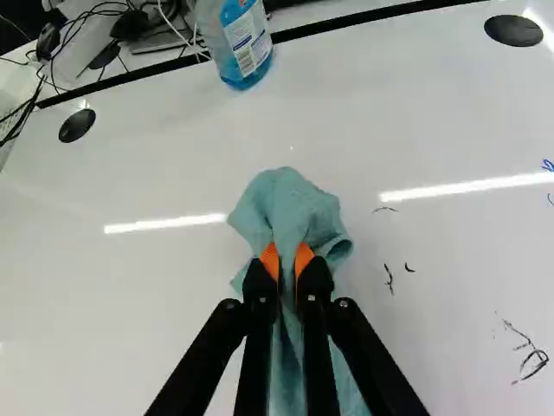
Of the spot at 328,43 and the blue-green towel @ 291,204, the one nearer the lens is the blue-green towel @ 291,204.
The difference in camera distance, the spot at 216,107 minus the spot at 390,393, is 283 millimeters.
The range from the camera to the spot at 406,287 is 216 millimeters.
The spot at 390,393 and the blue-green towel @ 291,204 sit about 115 millimeters from each other.
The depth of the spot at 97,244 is 302 millimeters.
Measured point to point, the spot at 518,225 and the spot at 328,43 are 402 millimeters apart.
